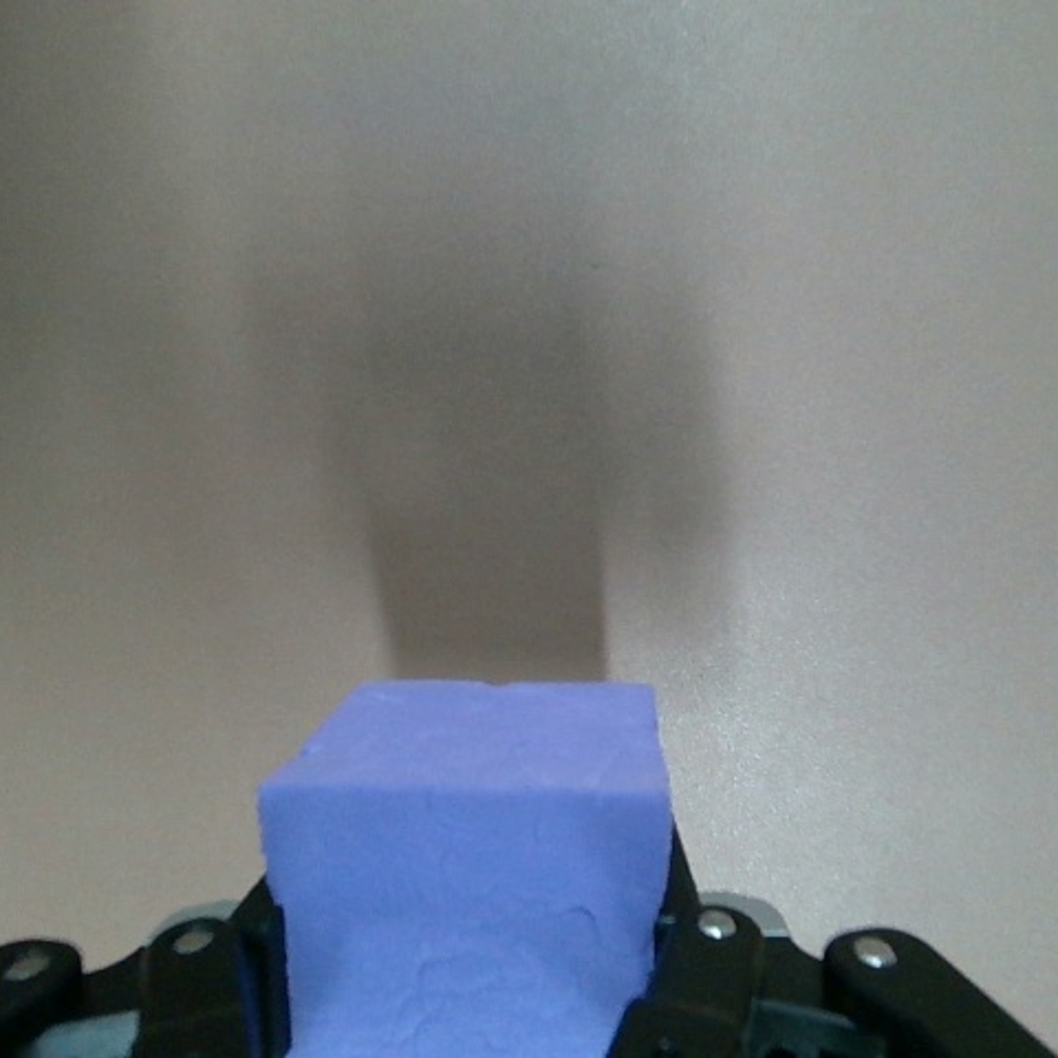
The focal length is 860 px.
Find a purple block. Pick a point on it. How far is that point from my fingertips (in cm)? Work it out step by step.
Where the fingertips would meet: pixel (489, 843), depth ≈ 16.4 cm
Purple block: pixel (468, 836), depth ≈ 11.5 cm
Forward = object depth − fingertip depth = 11.5 − 16.4 = -4.9 cm
Right of the fingertips ≈ 0.0 cm
Down from the fingertips ≈ -1.9 cm
Total distance = √(forward² + right² + down²) = √((-4.9)² + 0.0² + (-1.9)²) = 5.3 cm
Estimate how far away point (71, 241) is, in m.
0.261
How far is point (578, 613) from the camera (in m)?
0.252
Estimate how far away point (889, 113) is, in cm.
23.6
